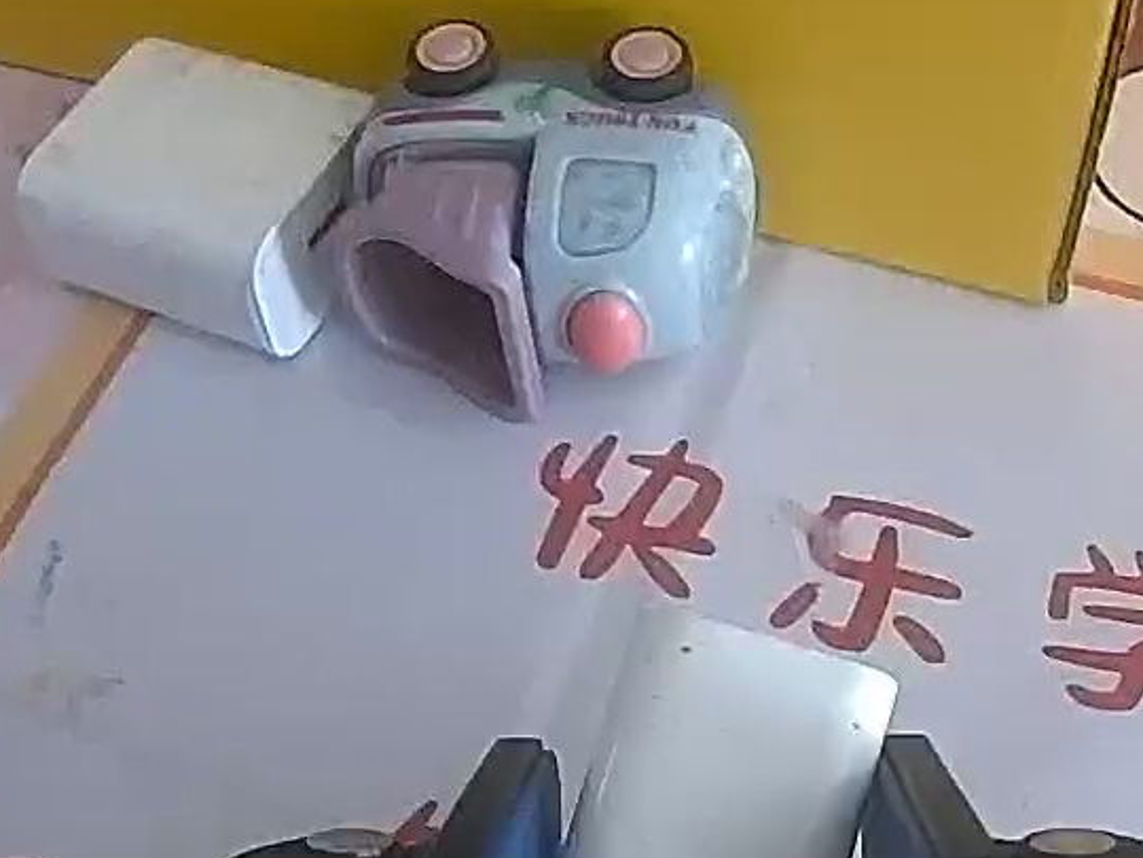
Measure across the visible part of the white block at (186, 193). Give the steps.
Actual size ≈ 4.4 cm
Opposite edges: (153, 311), (226, 57)
Size in the image = √((226 − 153)² + (311 − 57)²) = 264 px
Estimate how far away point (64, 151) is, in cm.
24.0
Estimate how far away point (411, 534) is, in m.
0.23
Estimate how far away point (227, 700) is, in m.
0.21
